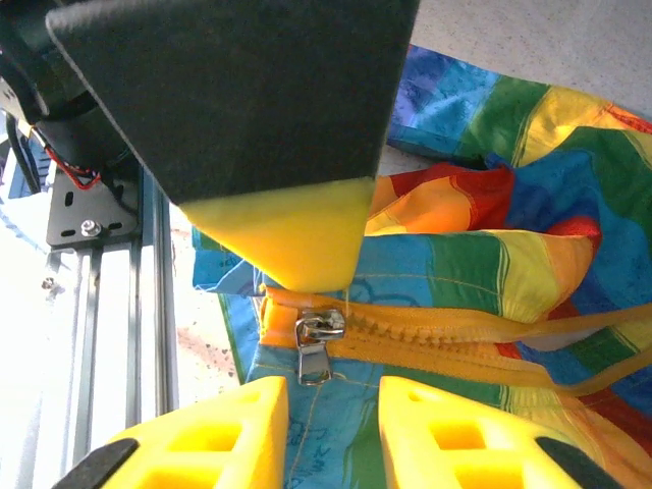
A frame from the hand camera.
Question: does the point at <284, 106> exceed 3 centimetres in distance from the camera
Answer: yes

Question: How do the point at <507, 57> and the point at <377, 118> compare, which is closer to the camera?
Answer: point at <377, 118>

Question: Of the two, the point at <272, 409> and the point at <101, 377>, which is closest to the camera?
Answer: point at <272, 409>

